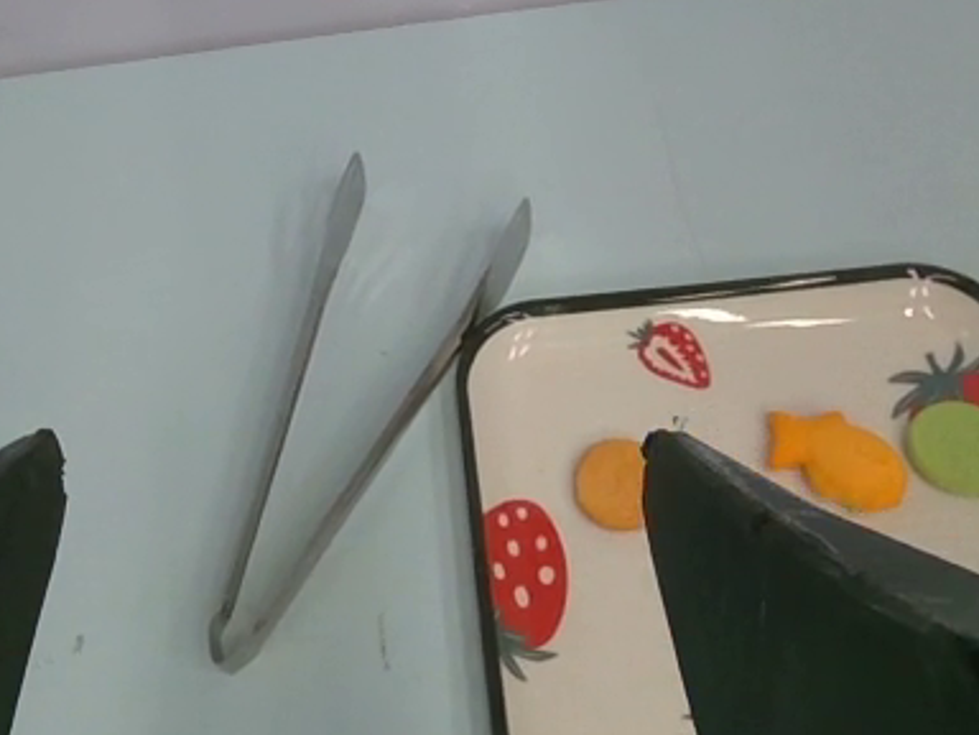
Prompt: hey which is nearer the gripper tips, the orange cookie at (610, 481) or the green disc at (959, 445)?
Response: Weighing the orange cookie at (610, 481) against the green disc at (959, 445), the one closer to the hand is the orange cookie.

Prompt: Do I correct left or right to get aligned with the metal tweezers at (235, 649)?
Response: Horizontally, the metal tweezers at (235, 649) is offset from the gripper to the left.

Prompt: how far in front of the tool tip is the metal tweezers at (235, 649), along the approach
Response: Depth-wise, along the approach, the metal tweezers at (235, 649) lies in front of the fingers by 9.4cm.

